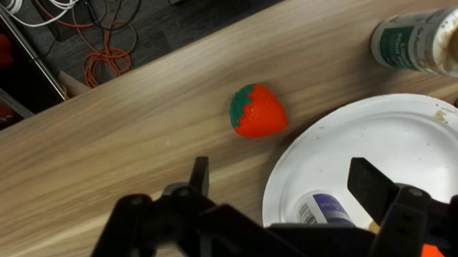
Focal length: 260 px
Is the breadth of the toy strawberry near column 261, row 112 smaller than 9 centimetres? Yes
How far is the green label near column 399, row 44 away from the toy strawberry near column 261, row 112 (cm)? 10.8 centimetres
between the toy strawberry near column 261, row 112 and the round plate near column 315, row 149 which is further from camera The round plate
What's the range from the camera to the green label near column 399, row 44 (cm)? 18.7 centimetres
